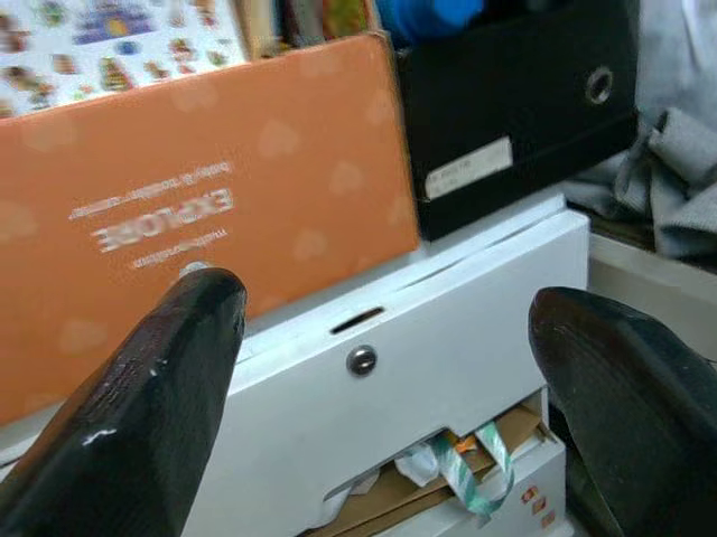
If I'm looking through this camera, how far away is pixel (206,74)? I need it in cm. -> Roughly 20.9 centimeters.
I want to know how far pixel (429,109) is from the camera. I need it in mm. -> Roughly 261 millimeters.
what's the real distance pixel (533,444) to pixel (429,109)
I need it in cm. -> Roughly 36.3 centimeters.
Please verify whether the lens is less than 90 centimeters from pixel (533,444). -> Yes.
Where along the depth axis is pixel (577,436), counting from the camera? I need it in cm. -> Roughly 8.6 centimeters.
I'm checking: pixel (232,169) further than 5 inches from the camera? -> Yes.
